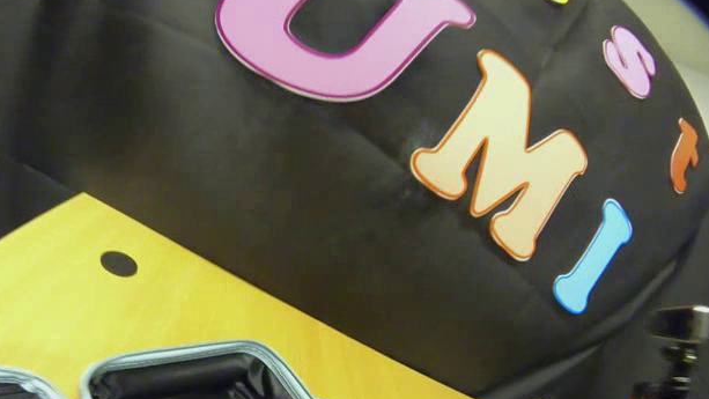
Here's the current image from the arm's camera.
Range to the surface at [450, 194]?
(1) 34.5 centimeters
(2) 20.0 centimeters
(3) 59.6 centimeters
3

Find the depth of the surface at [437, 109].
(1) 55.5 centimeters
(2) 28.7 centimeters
1

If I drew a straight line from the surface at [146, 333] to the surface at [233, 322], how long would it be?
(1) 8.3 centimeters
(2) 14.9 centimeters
2

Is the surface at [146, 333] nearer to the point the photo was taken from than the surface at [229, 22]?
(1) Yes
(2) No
1

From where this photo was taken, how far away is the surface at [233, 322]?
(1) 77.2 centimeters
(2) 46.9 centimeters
2

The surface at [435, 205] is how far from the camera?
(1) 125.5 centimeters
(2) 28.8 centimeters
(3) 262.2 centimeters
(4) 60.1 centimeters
4

